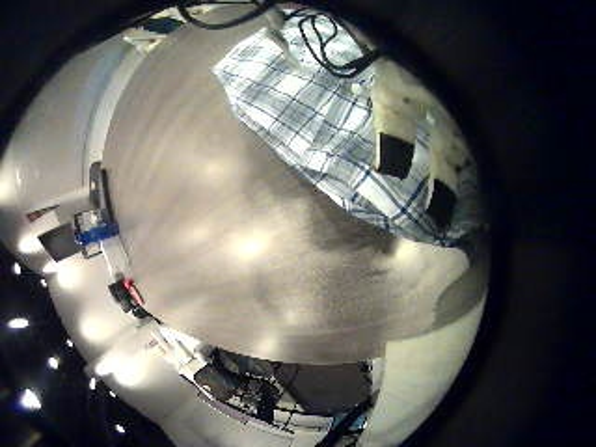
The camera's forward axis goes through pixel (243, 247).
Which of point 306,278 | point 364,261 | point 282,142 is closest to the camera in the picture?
point 282,142

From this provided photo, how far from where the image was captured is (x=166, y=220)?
0.28 meters

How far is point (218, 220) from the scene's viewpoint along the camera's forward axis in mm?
208

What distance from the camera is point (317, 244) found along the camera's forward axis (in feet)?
0.49

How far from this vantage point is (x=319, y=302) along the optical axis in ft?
0.55

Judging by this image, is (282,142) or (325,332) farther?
(325,332)

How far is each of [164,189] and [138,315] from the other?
4851 mm

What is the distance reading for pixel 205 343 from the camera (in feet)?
3.95

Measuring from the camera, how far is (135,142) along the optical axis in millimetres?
277

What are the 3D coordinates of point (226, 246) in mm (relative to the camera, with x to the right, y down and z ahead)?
(-26, -2, 219)

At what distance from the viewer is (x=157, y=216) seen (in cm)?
30.2

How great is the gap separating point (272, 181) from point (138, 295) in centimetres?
98.9

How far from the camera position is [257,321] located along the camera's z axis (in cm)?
24.3

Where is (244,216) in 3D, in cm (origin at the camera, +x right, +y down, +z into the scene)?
(0.3, -4.2, 18.4)

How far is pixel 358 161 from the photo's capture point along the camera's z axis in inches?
3.20

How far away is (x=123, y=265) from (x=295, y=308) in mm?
781

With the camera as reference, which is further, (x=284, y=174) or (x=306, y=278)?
(x=306, y=278)

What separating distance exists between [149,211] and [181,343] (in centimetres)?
225.7

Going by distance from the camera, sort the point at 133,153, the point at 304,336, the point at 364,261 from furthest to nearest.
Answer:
the point at 133,153 → the point at 304,336 → the point at 364,261

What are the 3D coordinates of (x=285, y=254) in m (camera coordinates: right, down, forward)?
(0.055, 0.008, 0.172)

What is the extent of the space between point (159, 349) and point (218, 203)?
15.069 feet

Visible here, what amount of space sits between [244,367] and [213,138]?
1671 millimetres

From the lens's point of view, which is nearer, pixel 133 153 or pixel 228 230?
pixel 228 230
